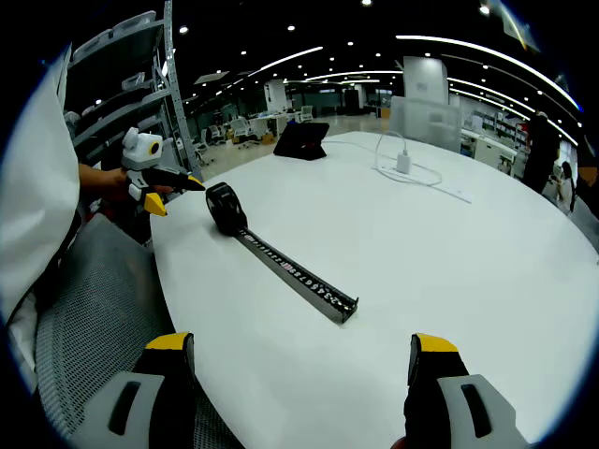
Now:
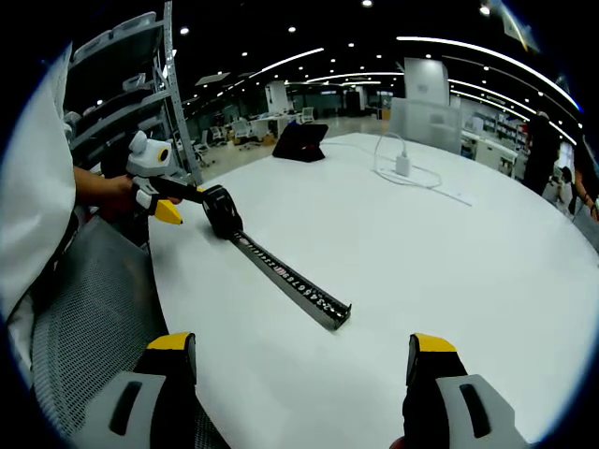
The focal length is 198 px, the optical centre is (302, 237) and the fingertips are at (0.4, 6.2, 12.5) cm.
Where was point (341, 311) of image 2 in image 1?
[348, 305]
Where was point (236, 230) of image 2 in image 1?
[241, 227]
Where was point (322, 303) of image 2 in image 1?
[329, 297]
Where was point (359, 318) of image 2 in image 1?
[365, 312]
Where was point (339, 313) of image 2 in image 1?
[346, 307]
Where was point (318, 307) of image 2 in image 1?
[326, 301]
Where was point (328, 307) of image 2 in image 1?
[335, 301]
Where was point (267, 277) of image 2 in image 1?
[273, 272]
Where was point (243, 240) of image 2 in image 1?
[248, 237]
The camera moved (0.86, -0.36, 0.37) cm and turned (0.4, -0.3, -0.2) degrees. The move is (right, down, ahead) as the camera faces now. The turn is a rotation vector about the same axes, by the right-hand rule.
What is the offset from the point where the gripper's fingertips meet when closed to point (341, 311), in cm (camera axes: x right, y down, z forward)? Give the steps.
In image 1: (348, 305)
Lens distortion: small
With the camera's turn undone = (348, 305) rotated by (-0.4, 0.3, 0.2) degrees = (349, 307)
Parallax in x = 349 - 341 = 8 px, too small to triangulate
Depth ~ 18.5 cm
Right of the camera ~ 3.9 cm
Down from the camera ~ 7.4 cm
Offset = (right, down, depth) - fingertips = (3.9, 7.4, 18.5) - (0.4, 6.2, 12.5) = (3.5, 1.2, 6.0) cm
Would closing now pinch that exact spot? no
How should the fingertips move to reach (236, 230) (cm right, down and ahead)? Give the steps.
In image 1: (241, 227)
Lens distortion: small
With the camera's turn undone = (241, 227) rotated by (-0.4, 0.3, 0.2) degrees = (242, 228)
Parallax in x = 242 - 236 = 6 px, too small to triangulate
Depth ~ 32.6 cm
Right of the camera ~ -11.3 cm
Down from the camera ~ -1.2 cm
Offset = (right, down, depth) - fingertips = (-11.3, -1.2, 32.6) - (0.4, 6.2, 12.5) = (-11.7, -7.4, 20.1) cm
Would closing now pinch that exact spot? no
